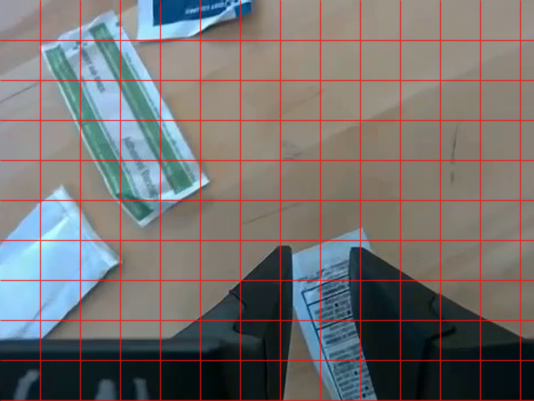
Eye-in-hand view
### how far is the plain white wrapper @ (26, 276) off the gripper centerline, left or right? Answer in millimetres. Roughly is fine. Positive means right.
-108

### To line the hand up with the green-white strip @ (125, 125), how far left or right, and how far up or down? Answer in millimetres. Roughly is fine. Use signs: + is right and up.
-73, 37

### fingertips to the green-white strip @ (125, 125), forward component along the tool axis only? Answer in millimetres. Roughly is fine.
41

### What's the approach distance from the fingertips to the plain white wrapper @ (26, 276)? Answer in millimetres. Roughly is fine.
18

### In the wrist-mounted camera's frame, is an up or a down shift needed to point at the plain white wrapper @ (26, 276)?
down

